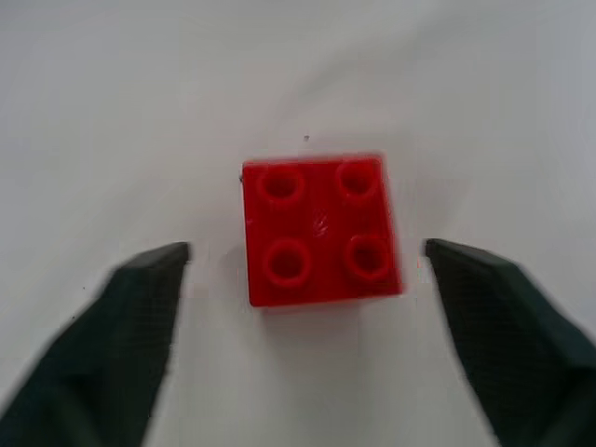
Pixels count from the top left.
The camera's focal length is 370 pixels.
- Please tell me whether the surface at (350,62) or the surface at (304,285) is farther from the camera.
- The surface at (350,62).
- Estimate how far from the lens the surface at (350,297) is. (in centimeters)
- About 8.9 cm.
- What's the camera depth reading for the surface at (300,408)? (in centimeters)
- About 10.8 cm.
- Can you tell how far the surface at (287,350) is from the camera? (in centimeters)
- About 11.3 cm.
